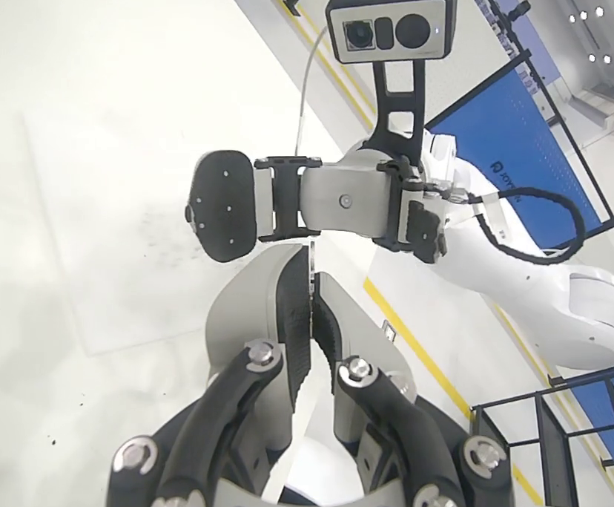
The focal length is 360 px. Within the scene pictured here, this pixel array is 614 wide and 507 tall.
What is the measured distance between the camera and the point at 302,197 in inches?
8.82

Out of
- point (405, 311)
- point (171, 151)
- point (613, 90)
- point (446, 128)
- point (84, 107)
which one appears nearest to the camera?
point (84, 107)

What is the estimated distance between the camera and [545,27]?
5.49 meters

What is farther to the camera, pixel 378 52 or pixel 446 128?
pixel 446 128

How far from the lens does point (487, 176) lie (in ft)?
9.95

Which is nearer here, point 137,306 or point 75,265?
point 75,265

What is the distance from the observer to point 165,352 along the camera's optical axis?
0.28 meters

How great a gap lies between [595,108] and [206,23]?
23.423 ft

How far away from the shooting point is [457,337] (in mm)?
2596

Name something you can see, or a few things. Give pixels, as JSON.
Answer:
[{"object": "key", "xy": [311, 252]}]

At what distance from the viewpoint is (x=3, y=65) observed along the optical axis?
27.7 centimetres

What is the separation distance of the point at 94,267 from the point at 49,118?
0.427ft

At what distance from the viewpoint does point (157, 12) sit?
0.45 metres

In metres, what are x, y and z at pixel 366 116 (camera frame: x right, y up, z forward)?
(0.526, 1.202, 3.181)

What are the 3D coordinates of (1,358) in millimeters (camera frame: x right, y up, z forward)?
(-179, -61, 200)

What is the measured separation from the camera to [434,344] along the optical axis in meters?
2.26

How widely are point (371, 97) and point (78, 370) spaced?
10.968 ft

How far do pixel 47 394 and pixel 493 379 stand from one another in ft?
10.70
